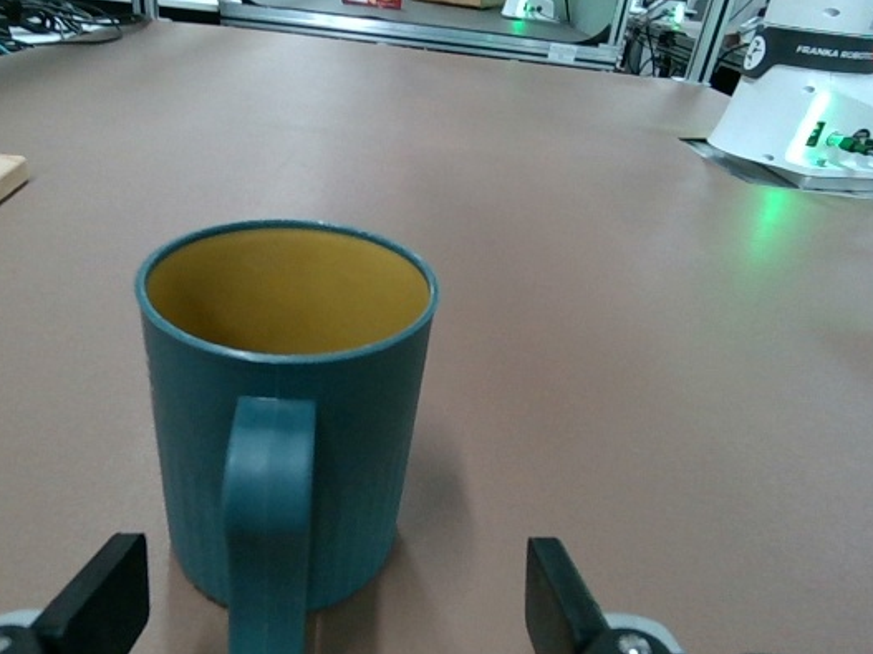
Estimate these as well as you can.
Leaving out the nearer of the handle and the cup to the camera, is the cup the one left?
yes
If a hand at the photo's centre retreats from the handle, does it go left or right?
right
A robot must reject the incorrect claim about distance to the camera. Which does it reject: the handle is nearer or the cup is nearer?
the cup is nearer
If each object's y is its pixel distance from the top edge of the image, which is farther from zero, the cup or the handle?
the handle
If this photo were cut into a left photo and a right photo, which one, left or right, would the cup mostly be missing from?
right
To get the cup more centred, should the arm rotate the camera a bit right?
no
